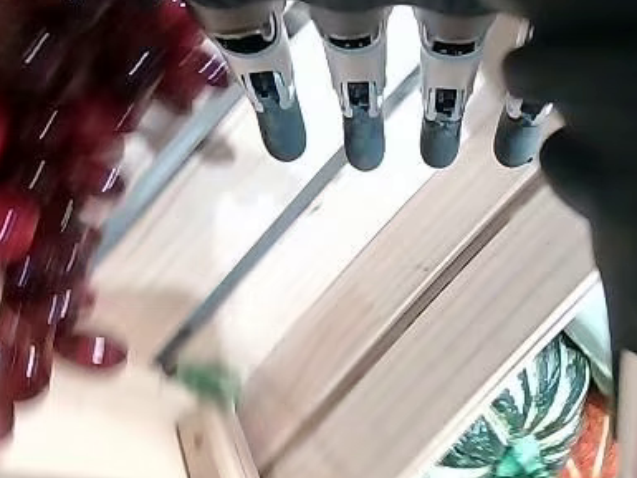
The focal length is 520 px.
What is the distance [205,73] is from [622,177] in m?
0.207

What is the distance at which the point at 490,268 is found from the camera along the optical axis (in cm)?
27.2

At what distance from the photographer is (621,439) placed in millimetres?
67

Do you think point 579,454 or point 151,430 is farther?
point 579,454

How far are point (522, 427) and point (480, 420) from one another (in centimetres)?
4.1

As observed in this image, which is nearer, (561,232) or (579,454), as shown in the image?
(561,232)

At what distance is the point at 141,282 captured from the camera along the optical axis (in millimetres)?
295

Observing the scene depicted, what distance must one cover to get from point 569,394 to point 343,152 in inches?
8.65

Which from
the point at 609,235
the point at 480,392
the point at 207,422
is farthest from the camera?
the point at 207,422

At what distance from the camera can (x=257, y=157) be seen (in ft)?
0.920

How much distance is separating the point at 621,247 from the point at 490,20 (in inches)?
3.21

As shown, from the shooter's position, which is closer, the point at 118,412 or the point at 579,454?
the point at 118,412

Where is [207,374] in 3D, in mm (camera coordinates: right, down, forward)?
(-69, 87, 338)

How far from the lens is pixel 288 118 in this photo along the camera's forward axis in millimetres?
155

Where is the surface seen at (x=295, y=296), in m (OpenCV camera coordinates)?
(-0.015, 0.038, 0.340)

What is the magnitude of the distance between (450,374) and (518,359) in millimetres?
36

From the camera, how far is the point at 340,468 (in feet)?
0.911

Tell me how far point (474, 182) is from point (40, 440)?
25.7cm

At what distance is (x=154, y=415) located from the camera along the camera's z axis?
299 millimetres

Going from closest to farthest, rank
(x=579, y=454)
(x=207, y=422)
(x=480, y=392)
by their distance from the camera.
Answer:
1. (x=480, y=392)
2. (x=207, y=422)
3. (x=579, y=454)

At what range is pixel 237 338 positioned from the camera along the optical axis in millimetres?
339

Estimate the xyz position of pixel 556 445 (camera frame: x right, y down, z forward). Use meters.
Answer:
(0.167, 0.147, 0.338)

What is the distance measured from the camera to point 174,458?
288mm
